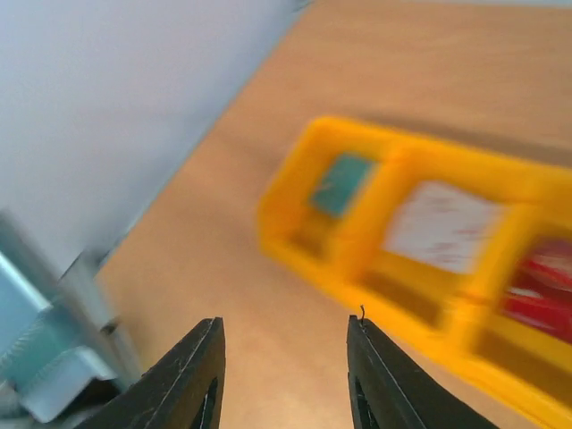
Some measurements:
Operator: Does point x=424, y=235 sit beyond the 45 cm mark from the camera?
Robot: No.
Operator: How far back from the lens is point x=37, y=163?
Robot: About 58.9 cm.
Operator: If you measured straight from point x=37, y=163 to point x=113, y=298 with a ruler, what would you get?
Robot: About 26.3 cm.
Operator: For the log: distance between point x=240, y=68 and point x=196, y=130?
Robot: About 16.2 cm.
Operator: Check whether the distance from the camera to point x=212, y=103 is below 30 cm.
Robot: No.
